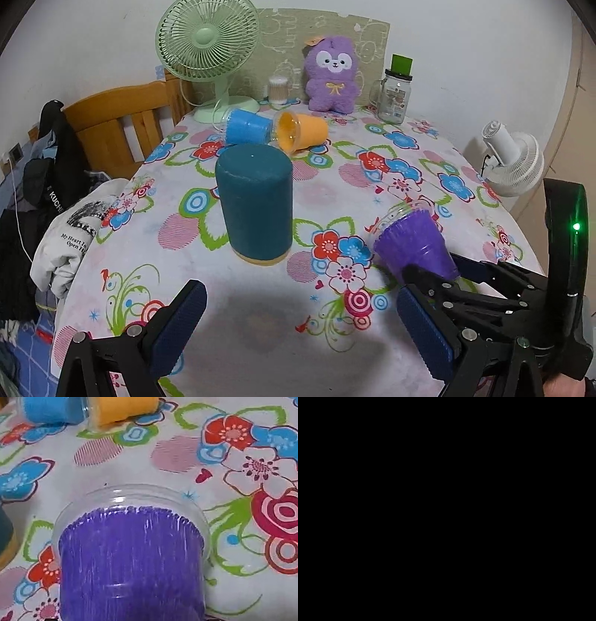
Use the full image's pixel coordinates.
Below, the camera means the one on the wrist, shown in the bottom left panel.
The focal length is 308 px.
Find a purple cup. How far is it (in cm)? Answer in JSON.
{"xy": [132, 606], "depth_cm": 10.2}
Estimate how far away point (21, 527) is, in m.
0.245
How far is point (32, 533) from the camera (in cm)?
23.6
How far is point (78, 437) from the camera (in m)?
0.337
